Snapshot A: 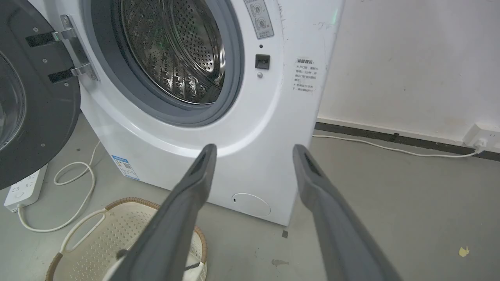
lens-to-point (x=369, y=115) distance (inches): 32.1
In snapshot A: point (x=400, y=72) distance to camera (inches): 27.1
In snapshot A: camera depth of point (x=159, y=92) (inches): 19.9
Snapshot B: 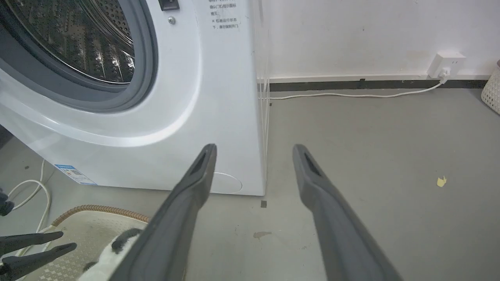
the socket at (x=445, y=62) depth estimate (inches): 26.8
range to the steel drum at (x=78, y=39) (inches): 17.5
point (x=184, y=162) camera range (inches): 16.9
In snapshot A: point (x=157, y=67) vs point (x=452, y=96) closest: point (x=157, y=67)
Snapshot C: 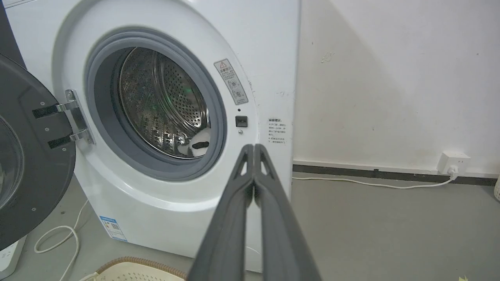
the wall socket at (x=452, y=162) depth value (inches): 30.0
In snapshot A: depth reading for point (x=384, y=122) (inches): 31.9
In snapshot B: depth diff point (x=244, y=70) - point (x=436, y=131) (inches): -15.4
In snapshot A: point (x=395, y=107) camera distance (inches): 29.9
